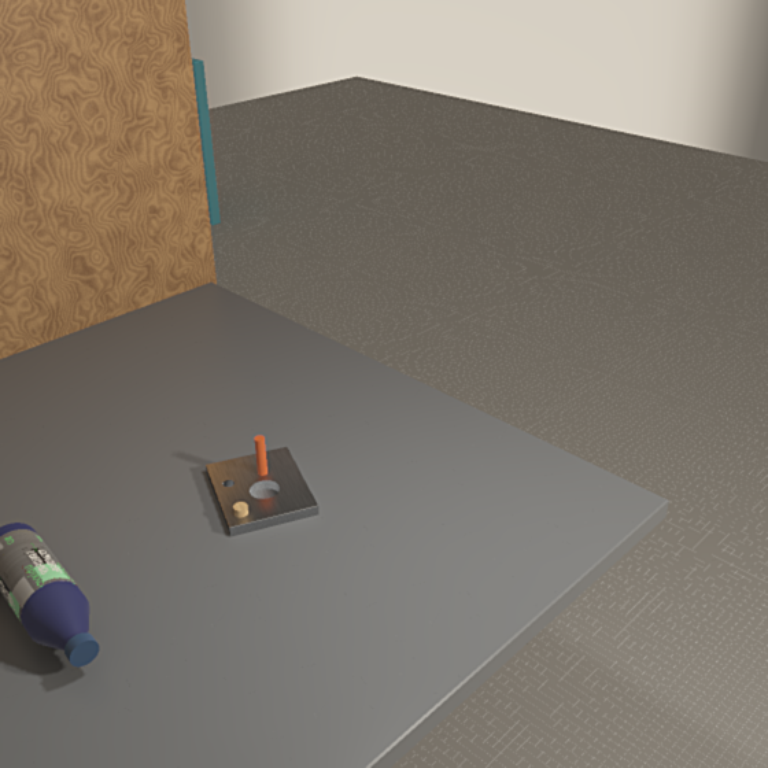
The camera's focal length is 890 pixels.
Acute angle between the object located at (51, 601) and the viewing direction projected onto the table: 40 deg
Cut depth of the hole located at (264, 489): 1.3 cm
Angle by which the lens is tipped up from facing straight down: 59 deg
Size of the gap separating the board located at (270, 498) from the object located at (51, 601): 18.5 cm
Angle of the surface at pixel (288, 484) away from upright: 90 deg
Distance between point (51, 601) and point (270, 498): 29.6 cm
